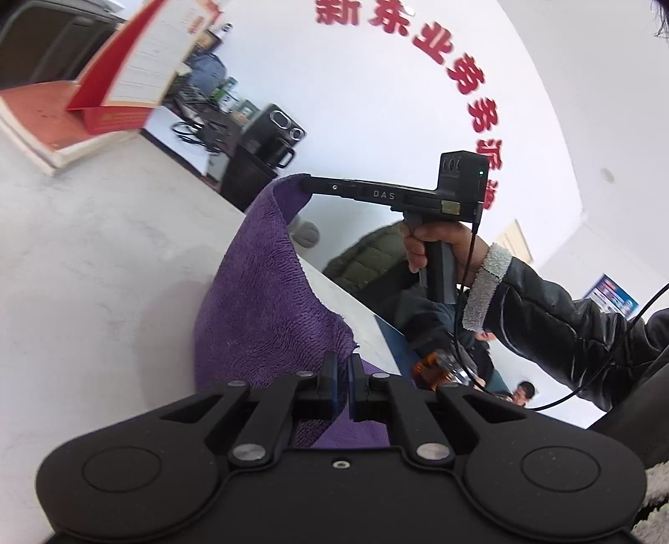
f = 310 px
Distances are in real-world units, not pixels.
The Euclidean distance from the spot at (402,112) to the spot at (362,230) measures 3.1 feet.
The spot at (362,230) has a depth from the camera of 7.8 feet.
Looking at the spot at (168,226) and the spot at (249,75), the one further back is the spot at (249,75).
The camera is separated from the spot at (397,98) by 6.2 feet.
